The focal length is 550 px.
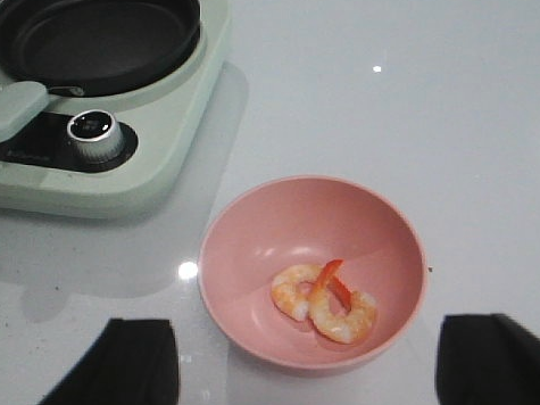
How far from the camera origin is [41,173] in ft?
1.24

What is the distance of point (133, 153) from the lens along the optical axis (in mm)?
385

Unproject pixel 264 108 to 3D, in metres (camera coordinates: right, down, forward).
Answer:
(-0.005, -0.084, 0.498)

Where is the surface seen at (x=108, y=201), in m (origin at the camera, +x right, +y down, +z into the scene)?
(-0.105, 0.000, 0.372)

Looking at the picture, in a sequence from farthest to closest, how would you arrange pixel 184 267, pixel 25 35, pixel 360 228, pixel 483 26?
1. pixel 483 26
2. pixel 25 35
3. pixel 184 267
4. pixel 360 228

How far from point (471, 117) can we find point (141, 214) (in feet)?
0.95

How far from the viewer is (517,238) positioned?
0.40m

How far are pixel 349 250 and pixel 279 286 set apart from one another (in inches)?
2.09

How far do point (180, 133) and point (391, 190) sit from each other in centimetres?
16.6

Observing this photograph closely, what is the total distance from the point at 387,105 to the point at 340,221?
16.9 centimetres

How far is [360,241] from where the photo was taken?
368 millimetres

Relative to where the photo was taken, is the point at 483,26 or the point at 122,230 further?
the point at 483,26

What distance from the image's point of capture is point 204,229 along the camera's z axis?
41.6cm

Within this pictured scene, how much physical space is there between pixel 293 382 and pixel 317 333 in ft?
0.11

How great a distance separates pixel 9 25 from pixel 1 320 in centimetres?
24.4

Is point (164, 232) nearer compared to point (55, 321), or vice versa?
point (55, 321)

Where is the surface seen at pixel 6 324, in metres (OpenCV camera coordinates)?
(-0.169, 0.079, 0.371)

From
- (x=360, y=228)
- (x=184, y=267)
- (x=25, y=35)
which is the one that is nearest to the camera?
(x=360, y=228)

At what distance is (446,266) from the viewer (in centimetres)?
38.3

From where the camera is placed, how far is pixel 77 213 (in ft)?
1.28

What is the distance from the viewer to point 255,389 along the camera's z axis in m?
0.34

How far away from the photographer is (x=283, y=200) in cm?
36.8
